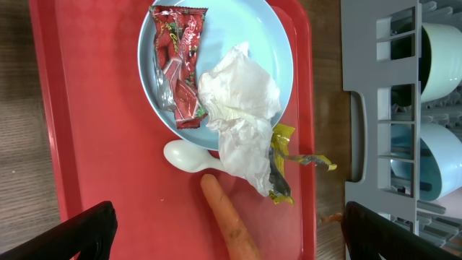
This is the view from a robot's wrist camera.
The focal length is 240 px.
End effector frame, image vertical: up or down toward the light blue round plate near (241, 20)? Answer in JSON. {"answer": "up"}
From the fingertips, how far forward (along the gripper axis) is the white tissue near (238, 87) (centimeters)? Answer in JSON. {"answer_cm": 15.4}
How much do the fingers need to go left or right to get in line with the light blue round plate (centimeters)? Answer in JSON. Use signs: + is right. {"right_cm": 1.2}
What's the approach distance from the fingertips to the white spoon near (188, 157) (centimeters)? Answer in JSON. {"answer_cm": 14.1}
